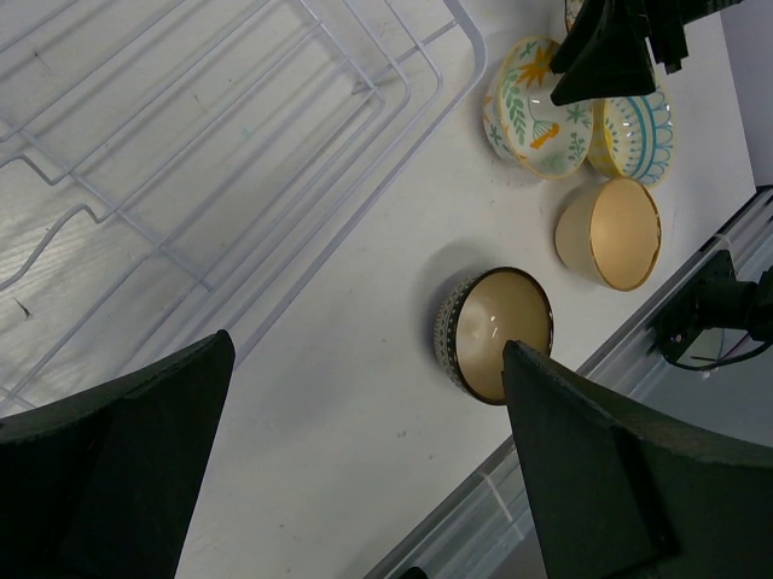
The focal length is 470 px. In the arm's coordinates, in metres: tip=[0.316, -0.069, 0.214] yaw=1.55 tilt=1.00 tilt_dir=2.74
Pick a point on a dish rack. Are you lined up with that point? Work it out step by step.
Dish rack: pixel (197, 147)
Going straight down, the gripper lands at: (229, 319)
Error right in the picture ≈ -0.023 m
Error up in the picture ≈ 0.115 m
Picture right, in the arm's axes = (cos(yaw), sin(yaw)) = (cos(1.55), sin(1.55)) = (0.021, 1.000)
Picture up, in the arm's axes = (-sin(yaw), cos(yaw)) = (-1.000, 0.021)
Move = error right · picture right + error up · picture up = -0.023 · (0.021, 1.000) + 0.115 · (-1.000, 0.021) = (-0.115, -0.021) m
Target = tip + move = (0.316, -0.069) + (-0.115, -0.021) = (0.201, -0.090) m
Length of the move = √((-0.115)² + (-0.021)²) = 0.117 m
Lined up (within 0.02 m)? 0.117 ≥ 0.02, so no
